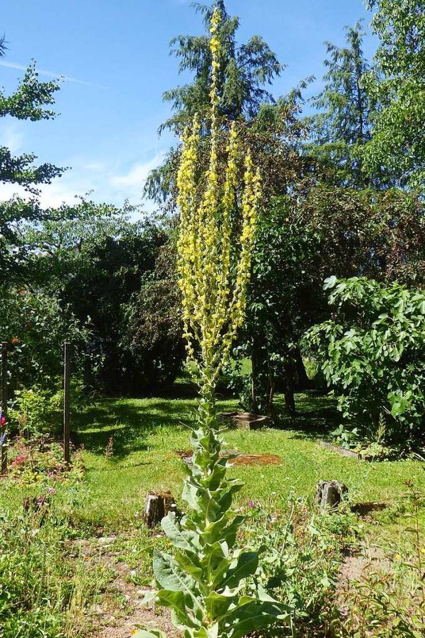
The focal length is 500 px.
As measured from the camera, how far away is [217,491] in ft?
6.94

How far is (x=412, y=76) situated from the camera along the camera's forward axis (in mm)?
10961

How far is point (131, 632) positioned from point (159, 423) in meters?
5.99

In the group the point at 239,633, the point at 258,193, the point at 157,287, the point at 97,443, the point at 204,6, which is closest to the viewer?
the point at 239,633

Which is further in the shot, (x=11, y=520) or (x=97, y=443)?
(x=97, y=443)

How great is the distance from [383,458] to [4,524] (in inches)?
173

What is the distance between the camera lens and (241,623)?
206cm

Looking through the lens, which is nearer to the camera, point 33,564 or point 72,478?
point 33,564

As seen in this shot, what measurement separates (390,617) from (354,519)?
4.27 feet

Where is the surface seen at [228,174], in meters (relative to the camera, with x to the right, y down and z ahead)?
(0.07, -0.69, 2.39)

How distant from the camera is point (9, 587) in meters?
2.80

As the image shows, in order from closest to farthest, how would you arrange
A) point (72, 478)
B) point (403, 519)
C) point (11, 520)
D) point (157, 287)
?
1. point (11, 520)
2. point (403, 519)
3. point (72, 478)
4. point (157, 287)

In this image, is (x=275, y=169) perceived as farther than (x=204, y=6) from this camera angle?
No

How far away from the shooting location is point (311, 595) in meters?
2.52

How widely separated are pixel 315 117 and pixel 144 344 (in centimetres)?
1102

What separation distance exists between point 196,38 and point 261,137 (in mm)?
8085

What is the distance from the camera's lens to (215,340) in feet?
7.45

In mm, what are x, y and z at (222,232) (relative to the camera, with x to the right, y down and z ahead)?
(49, -416, 2414)

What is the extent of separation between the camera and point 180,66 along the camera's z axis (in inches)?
623

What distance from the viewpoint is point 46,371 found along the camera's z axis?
8273 mm

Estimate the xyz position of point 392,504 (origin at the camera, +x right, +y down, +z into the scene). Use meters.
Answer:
(1.56, 1.61, 4.38)

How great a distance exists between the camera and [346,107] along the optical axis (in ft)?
55.7

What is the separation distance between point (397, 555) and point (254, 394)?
6557 mm
